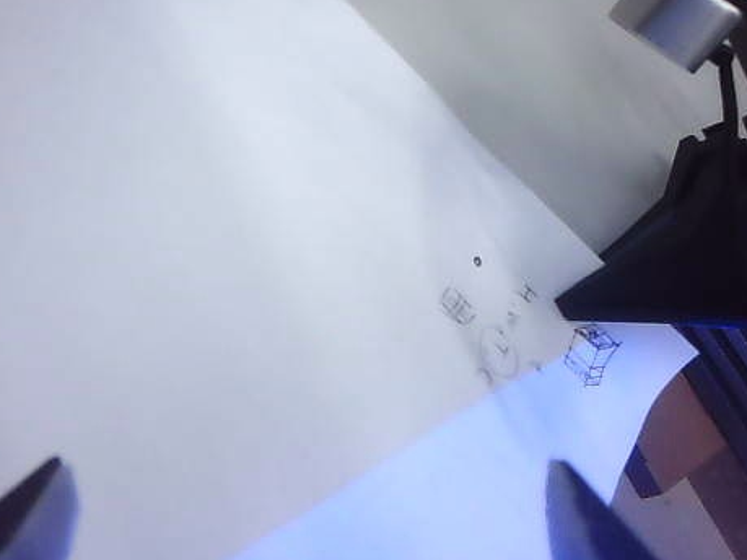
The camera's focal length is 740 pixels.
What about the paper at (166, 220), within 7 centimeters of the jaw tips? no
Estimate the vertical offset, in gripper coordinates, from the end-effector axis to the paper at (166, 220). down by 5.3 centimeters
